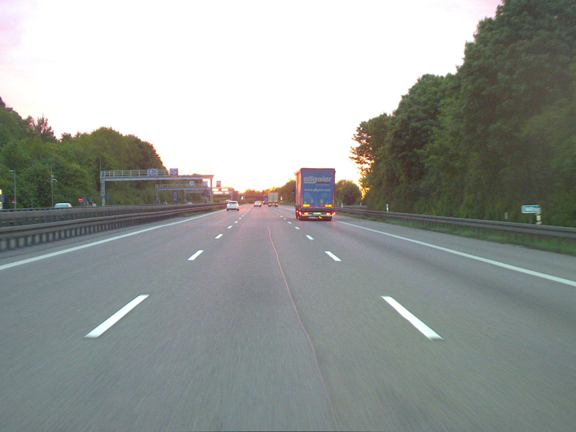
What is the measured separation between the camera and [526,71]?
202 ft

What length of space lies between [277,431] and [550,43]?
5471 cm

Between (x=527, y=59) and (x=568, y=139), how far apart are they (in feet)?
26.6

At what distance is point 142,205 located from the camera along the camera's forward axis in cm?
6919

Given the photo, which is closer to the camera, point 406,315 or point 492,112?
point 406,315

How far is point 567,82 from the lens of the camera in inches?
2366

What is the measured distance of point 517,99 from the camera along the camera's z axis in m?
62.2

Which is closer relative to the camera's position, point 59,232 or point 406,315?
point 406,315

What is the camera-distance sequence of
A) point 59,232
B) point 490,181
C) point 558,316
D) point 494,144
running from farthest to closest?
point 490,181 → point 494,144 → point 59,232 → point 558,316

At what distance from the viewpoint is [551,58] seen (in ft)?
197

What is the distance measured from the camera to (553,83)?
6018 cm

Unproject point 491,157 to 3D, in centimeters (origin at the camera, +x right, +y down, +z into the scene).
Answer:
(1203, -346, 7310)

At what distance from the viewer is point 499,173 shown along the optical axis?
72392 millimetres

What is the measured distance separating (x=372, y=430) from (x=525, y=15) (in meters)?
56.8

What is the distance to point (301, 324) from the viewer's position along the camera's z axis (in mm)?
15306

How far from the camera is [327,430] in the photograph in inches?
331

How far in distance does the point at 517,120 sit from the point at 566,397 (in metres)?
53.3

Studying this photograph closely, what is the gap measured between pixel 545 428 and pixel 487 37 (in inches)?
2523

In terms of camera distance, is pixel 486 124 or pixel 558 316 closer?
pixel 558 316

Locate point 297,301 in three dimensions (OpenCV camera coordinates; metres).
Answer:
(0.15, 1.28, 18.63)

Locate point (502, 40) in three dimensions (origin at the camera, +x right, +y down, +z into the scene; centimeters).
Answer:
(1095, -893, 6314)

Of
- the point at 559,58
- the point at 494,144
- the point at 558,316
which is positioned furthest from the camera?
the point at 494,144

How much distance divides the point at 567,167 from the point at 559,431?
4668 centimetres
